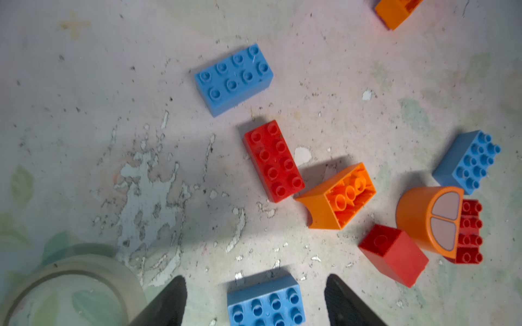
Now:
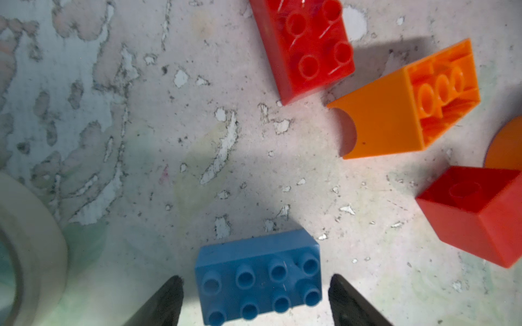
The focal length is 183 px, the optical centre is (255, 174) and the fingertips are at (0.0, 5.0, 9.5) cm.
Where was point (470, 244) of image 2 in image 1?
[391, 274]
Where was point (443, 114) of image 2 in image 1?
[354, 203]
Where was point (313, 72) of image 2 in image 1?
[283, 192]
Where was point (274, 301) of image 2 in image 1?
[275, 323]
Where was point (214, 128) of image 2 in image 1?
[232, 219]
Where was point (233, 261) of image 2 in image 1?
[249, 300]
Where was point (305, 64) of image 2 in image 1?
[278, 190]
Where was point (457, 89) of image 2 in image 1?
[360, 189]
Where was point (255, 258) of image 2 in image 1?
[262, 297]
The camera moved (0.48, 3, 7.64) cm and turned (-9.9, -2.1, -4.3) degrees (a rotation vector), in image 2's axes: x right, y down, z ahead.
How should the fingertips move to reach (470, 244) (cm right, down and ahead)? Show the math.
In image 1: (391, 274)
Lens distortion: small
With the camera's turn undone = (391, 274) rotated by (9.9, 2.1, 4.3) degrees = (384, 247)
Disparity in x = 384 - 470 = -86 px
Pixels from centre = 384 - 255 = 129 px
Depth = (focal length · move right - pixels from centre · move ahead) / disparity = (183 · 0.48 - 129 · 7.64) / (-86) = (87.84 - 985.56) / (-86) = -897.72 / (-86) = 10.4 cm
Right of the camera ≈ 12.3 cm
Down from the camera ≈ 3.7 cm
Offset = (right, down, depth) - fingertips = (12.3, 3.7, 10.4) - (0.0, 5.0, 9.5) = (12.3, -1.3, 0.9) cm
Would closing now pinch that exact spot? no
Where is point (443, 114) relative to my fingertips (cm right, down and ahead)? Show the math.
In image 1: (354, 203)
Lens distortion: small
With the camera's turn undone = (354, 203) rotated by (9.9, 2.1, 4.3) degrees = (360, 179)
Disparity in x = 360 - 443 = -83 px
Pixels from centre = 360 - 255 = 105 px
Depth = (focal length · move right - pixels from centre · move ahead) / disparity = (183 · 0.48 - 105 · 7.64) / (-83) = (87.84 - 802.2) / (-83) = -714.36 / (-83) = 8.6 cm
Right of the camera = (x - centre x) · depth / focal length = (443 - 255) · 8.6 / 183 = 8.8 cm
Down from the camera = (y - centre y) · depth / focal length = (114 - 174) · 8.6 / 183 = -2.8 cm
Offset = (right, down, depth) - fingertips = (8.8, -2.8, 8.6) - (0.0, 5.0, 9.5) = (8.8, -7.8, -0.9) cm
Would closing now pinch that exact spot? no
